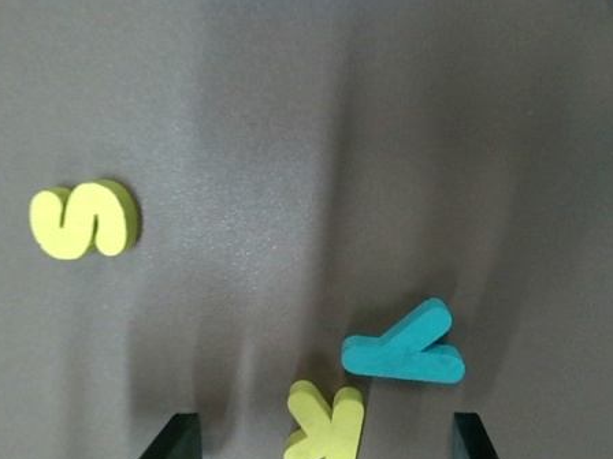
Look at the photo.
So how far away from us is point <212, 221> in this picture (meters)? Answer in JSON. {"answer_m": 0.150}
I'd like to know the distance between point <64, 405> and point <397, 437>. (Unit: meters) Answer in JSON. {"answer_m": 0.099}
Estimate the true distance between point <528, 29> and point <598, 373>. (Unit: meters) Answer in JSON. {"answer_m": 0.102}
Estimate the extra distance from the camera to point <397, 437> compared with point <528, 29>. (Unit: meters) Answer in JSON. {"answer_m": 0.021}
